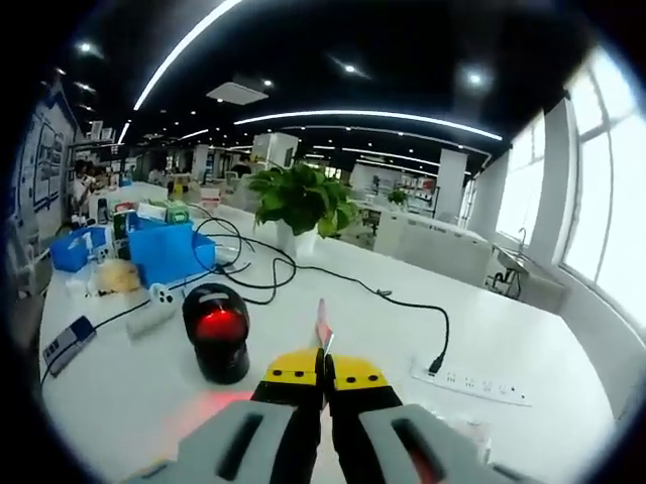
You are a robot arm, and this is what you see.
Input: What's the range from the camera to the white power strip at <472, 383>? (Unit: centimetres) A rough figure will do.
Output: I'd estimate 28 centimetres.
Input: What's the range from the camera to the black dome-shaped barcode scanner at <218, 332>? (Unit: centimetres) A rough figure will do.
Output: I'd estimate 21 centimetres.
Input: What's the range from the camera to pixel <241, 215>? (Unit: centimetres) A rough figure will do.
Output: I'd estimate 118 centimetres.
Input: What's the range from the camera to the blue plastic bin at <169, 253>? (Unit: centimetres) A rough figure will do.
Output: I'd estimate 37 centimetres.
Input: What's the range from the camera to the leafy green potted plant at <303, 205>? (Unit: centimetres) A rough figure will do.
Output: I'd estimate 61 centimetres.
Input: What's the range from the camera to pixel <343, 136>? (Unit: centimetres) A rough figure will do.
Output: I'd estimate 512 centimetres.
